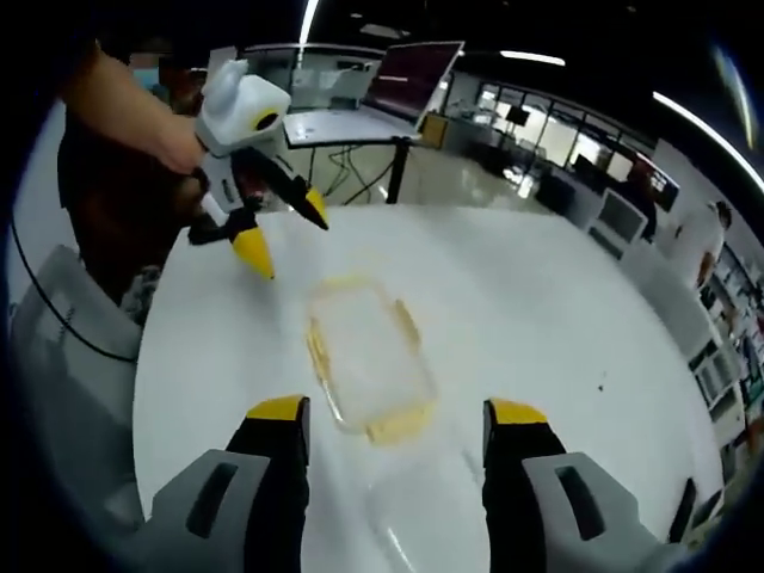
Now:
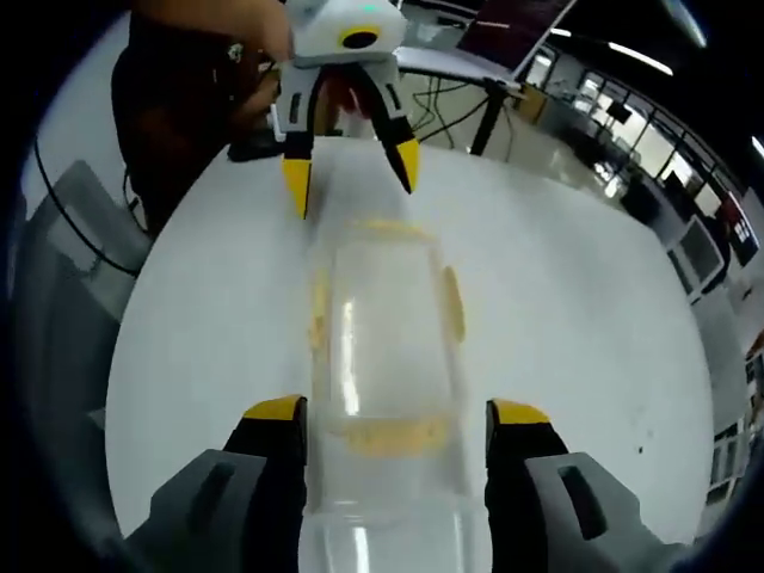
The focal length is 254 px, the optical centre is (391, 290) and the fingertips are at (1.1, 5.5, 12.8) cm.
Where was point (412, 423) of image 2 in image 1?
[408, 408]
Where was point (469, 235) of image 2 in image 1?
[404, 273]
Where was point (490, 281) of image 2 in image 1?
[429, 302]
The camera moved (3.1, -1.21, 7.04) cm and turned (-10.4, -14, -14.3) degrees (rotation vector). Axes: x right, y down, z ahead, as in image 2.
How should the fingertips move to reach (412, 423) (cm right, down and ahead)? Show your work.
Same point in image 1: (408, 408)
Lens distortion: small
With the camera's turn undone = (408, 408) rotated by (10.4, 14, 14.3) degrees = (445, 367)
Shift in y = 367 - 423 = -56 px
Pixels from centre = 367 - 290 = 77 px
Depth = (focal length * move down - pixels from centre * move ahead) / shift = (254 * (-1.21) - 77 * 7.04) / (-56) = (-307.34 - 542.08) / (-56) = -849.42 / (-56) = 15.2 cm
Right of the camera ~ 1.4 cm
Down from the camera ~ 8.9 cm
From the fingertips = (right, down, depth) - fingertips = (1.4, 8.9, 15.2) - (1.1, 5.5, 12.8) = (0.3, 3.4, 2.4) cm
If I closed now, would that point be between the fingertips? no
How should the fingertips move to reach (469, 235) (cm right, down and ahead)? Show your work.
Same point in image 1: (404, 273)
Lens distortion: too large to triangulate
Estimated depth ~ 26.5 cm
Right of the camera ~ 8.6 cm
Down from the camera ~ -6.0 cm
From the fingertips = (right, down, depth) - fingertips = (8.6, -6.0, 26.5) - (1.1, 5.5, 12.8) = (7.5, -11.5, 13.7) cm
If I closed now, would that point be between the fingertips? no
